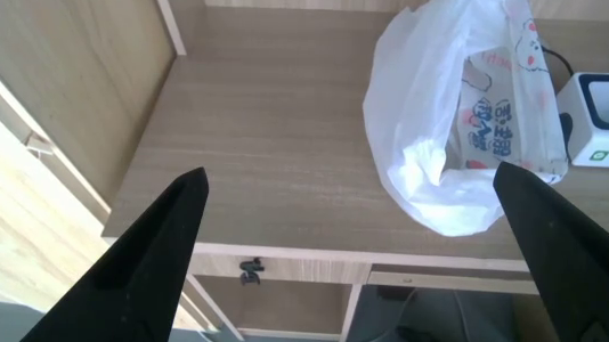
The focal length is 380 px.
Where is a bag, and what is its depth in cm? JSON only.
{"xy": [445, 128], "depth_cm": 34.8}
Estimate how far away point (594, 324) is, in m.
0.08
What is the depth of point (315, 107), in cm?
54.8
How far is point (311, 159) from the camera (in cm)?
49.4
